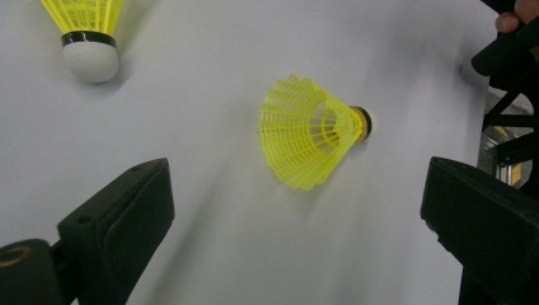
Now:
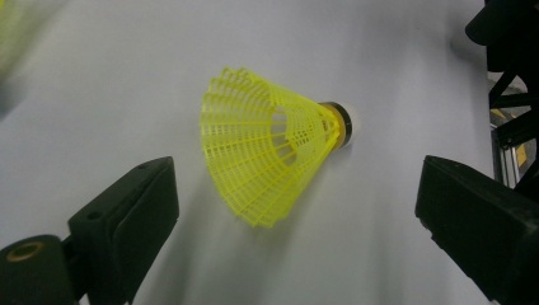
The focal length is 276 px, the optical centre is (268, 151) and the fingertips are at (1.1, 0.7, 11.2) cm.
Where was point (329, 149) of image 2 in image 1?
[353, 142]
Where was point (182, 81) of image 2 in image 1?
[245, 75]
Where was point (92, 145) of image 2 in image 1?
[178, 116]
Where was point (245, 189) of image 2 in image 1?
[287, 163]
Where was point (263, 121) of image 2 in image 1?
[306, 114]
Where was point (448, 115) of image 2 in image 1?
[447, 127]
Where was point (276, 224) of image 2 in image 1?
[313, 189]
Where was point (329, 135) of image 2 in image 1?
[355, 132]
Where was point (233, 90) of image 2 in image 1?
[290, 90]
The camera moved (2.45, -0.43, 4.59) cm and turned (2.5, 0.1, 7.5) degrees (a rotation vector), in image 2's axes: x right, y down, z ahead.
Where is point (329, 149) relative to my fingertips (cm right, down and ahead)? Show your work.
Match in image 1: (353, 142)
Lens distortion: small
Corrected for the turn = (353, 142) rotated by (-2.5, -0.1, -7.5) degrees = (351, 143)
Shift in x = 351 - 329 = 22 px
Pixels from centre = 351 - 268 = 83 px
Depth = (focal length · move right - pixels from centre · move ahead) / shift = (276 · 2.45 - 83 · 4.59) / 22 = (676.2 - 380.97) / 22 = 295.23 / 22 = 13.4 cm
Right of the camera = (x - centre x) · depth / focal length = (329 - 268) · 13.4 / 276 = 3.0 cm
Down from the camera = (y - centre y) · depth / focal length = (149 - 151) · 13.4 / 276 = -0.1 cm
From the fingertips = (right, down, depth) - fingertips = (3.0, -0.1, 13.4) - (1.1, 0.7, 11.2) = (1.9, -0.8, 2.2) cm
Between the fingers? no
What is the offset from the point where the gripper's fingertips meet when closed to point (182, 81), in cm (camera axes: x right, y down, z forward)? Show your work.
Match in image 1: (245, 75)
Lens distortion: small
Corrected for the turn = (245, 75) rotated by (-2.5, -0.1, -7.5) degrees = (236, 91)
Shift in x = 236 - 182 = 54 px
Pixels from centre = 236 - 268 = -32 px
Depth = (focal length · move right - pixels from centre · move ahead) / shift = (276 · 2.45 - (-32) · 4.59) / 54 = (676.2 - (-146.88)) / 54 = 823.08 / 54 = 15.2 cm
Right of the camera = (x - centre x) · depth / focal length = (182 - 268) · 15.2 / 276 = -4.7 cm
Down from the camera = (y - centre y) · depth / focal length = (81 - 151) · 15.2 / 276 = -3.9 cm
From the fingertips = (right, down, depth) - fingertips = (-4.7, -3.9, 15.2) - (1.1, 0.7, 11.2) = (-5.8, -4.6, 4.0) cm
Between the fingers? no
